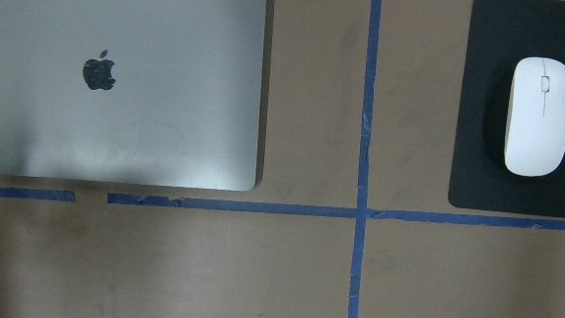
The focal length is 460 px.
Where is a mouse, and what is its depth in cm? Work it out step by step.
Position in the image: (542, 91)
Edges: (532, 176), (546, 57)
Span in pixels = √((546 - 532)² + (176 - 57)²) = 120 px
True span ≈ 11.2 cm
Depth = focal length × true span / span in pixels = 460 × 11.2 / 120 = 42.9 cm
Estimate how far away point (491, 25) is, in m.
0.440
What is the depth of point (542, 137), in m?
0.426
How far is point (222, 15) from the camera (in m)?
0.429
